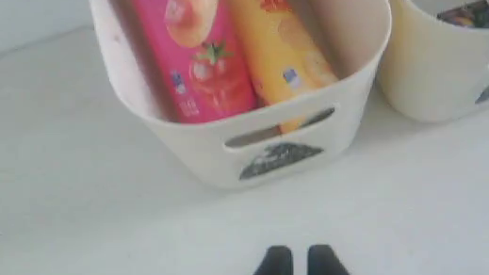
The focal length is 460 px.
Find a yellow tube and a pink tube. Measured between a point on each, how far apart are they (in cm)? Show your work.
Yellow tube: at (287, 65), depth ≈ 35.0 cm
Pink tube: at (181, 9), depth ≈ 34.0 cm
Gap in the image plane ≈ 8.6 cm
Depth gap = 35.0 − 34.0 = 1.0 cm
Total distance = √(gap in the image plane² + depth gap²) = √(8.6² + 1.0²) = 8.7 cm
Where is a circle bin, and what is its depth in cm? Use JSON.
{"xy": [445, 71], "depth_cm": 34.8}
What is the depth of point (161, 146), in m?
0.44
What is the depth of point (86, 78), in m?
0.48
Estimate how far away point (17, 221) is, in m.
0.42
